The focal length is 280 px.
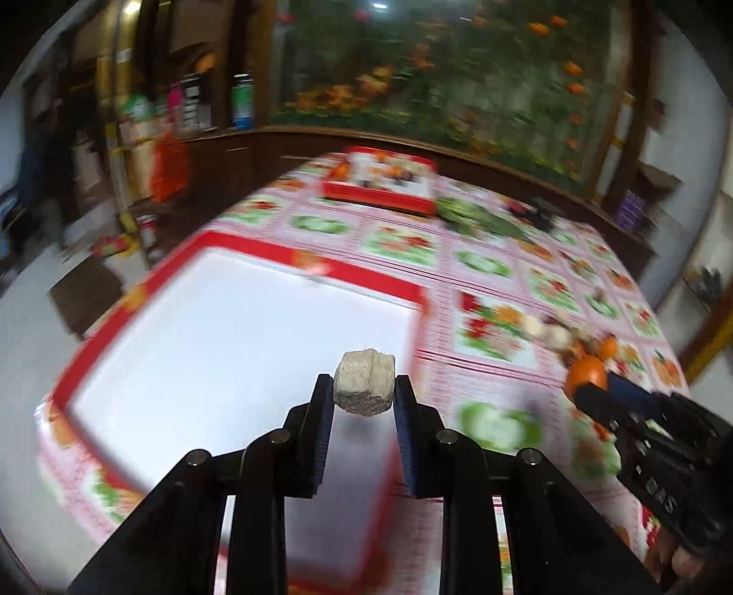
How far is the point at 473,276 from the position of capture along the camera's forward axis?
1.065ft

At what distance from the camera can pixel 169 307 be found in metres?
0.22

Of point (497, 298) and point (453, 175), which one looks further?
point (453, 175)

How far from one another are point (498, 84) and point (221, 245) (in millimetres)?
1332

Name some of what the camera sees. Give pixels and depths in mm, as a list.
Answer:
- red-rimmed tray (137, 292): 195 mm

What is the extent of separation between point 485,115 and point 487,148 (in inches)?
6.38

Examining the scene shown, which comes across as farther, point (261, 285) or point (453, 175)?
point (453, 175)

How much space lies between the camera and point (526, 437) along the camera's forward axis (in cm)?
17.9

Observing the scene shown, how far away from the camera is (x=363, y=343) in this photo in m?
0.23

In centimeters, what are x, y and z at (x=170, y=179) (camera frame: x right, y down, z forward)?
(-87.8, -59.7, 96.8)

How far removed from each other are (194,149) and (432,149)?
3.614 ft

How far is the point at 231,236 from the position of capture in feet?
0.89

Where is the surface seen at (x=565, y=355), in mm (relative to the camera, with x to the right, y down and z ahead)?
(214, 48, 241)

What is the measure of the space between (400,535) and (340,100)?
4.526 feet

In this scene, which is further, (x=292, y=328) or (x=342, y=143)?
(x=342, y=143)

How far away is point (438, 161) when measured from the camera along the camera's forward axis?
1071 mm

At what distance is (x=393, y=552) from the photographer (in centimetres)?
11.7

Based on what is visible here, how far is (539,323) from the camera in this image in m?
0.26
